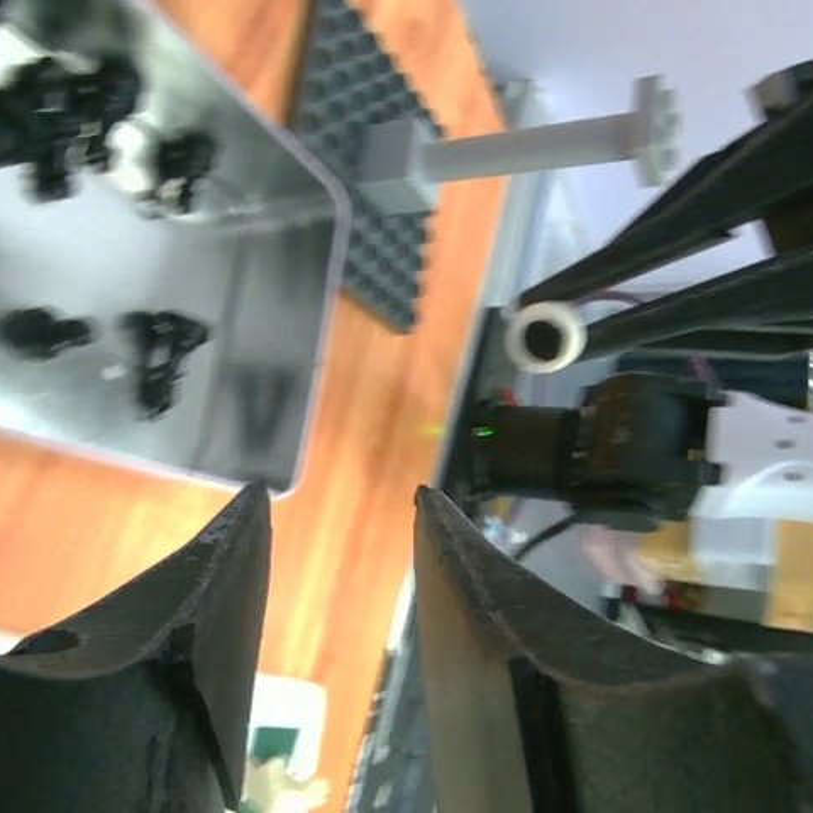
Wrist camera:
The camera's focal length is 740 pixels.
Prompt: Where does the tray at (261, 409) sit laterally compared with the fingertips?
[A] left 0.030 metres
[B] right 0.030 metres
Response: [A] left 0.030 metres

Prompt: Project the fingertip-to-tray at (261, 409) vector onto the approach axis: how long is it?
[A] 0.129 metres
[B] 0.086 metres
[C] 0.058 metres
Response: [B] 0.086 metres

